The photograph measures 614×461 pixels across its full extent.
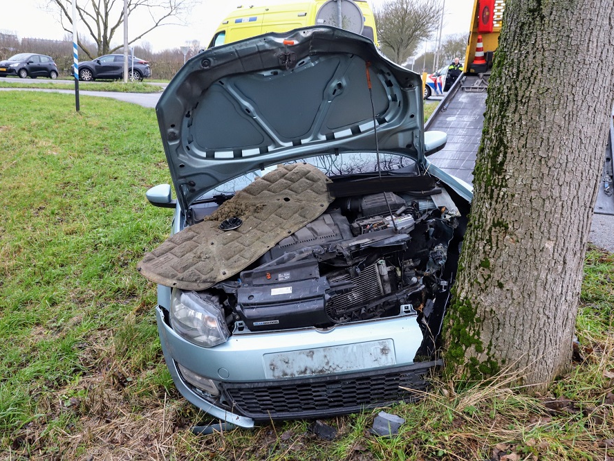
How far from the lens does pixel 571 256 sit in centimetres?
201

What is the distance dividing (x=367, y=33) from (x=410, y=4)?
935 inches

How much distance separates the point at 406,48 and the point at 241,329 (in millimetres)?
31918

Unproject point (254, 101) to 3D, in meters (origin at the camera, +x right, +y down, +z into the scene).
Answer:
(-0.36, -0.89, 3.04)

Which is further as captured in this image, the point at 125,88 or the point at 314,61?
the point at 125,88

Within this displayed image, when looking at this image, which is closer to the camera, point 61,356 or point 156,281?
point 156,281

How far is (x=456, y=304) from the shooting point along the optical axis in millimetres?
2254

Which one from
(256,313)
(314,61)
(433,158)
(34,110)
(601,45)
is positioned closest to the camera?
(601,45)

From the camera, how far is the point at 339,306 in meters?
2.48

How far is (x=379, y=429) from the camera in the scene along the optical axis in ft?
6.83

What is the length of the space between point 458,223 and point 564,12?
134 centimetres

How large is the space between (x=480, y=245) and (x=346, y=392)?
97 centimetres

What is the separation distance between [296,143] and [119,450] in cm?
229

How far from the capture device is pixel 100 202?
19.3 ft

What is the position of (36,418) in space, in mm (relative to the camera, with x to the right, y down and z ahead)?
(-1709, 1188, 2757)

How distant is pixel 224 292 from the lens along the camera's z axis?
2559 millimetres

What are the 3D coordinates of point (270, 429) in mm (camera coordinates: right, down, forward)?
(-201, 1076, 2395)

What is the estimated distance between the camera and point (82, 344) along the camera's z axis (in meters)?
3.43

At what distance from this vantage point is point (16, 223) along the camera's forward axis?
18.2 feet

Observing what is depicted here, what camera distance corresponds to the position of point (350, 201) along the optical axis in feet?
10.3

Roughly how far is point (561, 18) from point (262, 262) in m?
1.87

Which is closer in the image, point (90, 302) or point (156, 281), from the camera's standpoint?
point (156, 281)

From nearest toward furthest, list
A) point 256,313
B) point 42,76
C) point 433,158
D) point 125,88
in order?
point 256,313, point 433,158, point 125,88, point 42,76
